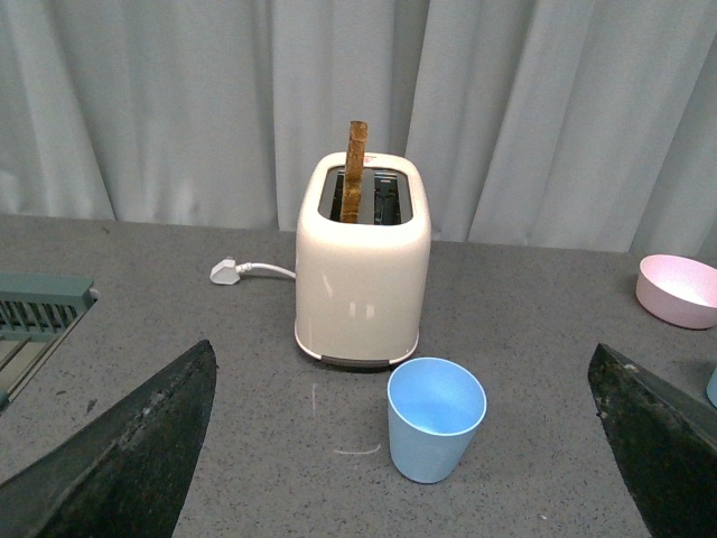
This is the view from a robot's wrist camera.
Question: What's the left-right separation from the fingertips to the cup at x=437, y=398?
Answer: 2.5 inches right.

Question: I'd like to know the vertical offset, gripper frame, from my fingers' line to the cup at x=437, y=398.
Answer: 8.8 inches down.

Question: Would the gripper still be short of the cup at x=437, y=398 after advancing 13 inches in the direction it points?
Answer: No.

